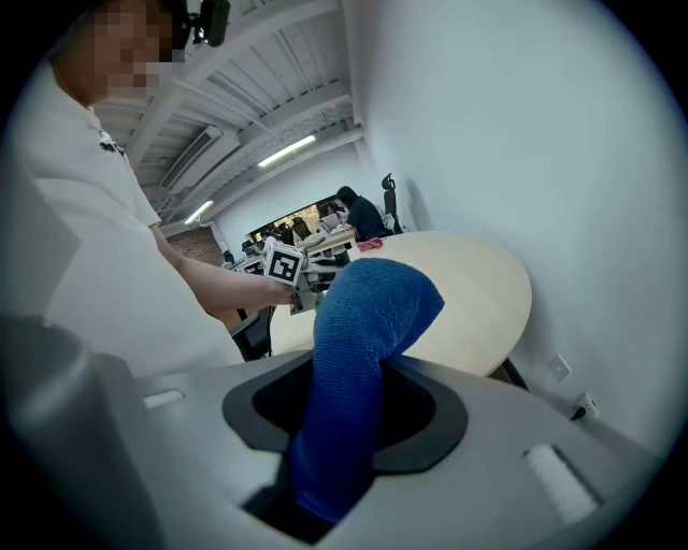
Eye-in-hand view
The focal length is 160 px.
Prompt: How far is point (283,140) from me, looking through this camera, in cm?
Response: 289.3 cm

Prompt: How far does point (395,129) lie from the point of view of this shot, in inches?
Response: 48.7 in

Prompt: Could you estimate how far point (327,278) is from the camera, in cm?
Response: 34.4 cm

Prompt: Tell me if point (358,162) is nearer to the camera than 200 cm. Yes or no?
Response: no

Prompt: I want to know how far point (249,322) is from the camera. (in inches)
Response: 27.4 in

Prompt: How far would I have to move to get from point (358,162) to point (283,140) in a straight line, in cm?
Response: 183.9 cm

